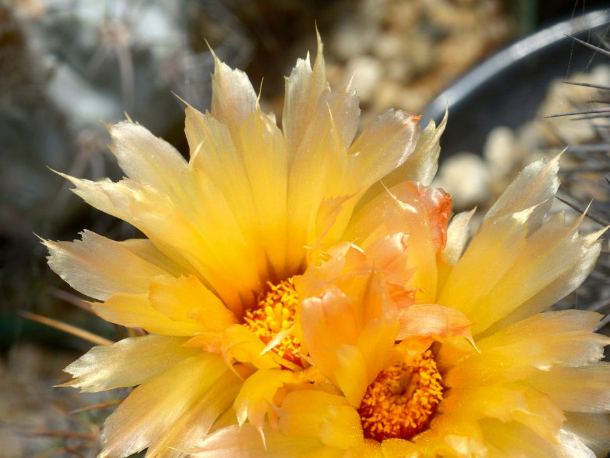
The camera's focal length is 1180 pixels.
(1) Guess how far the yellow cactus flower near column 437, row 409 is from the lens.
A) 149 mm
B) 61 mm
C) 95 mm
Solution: A)
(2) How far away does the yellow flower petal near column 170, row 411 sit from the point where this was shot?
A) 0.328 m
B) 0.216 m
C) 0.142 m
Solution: C)
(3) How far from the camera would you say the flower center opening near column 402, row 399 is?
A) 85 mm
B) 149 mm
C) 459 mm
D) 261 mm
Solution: B)
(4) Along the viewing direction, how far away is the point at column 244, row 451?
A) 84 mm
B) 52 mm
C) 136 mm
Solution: C)
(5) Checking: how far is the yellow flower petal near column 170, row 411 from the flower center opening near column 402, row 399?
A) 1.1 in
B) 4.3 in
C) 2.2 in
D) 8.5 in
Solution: A)
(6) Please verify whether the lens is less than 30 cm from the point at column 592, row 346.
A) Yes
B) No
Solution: A)
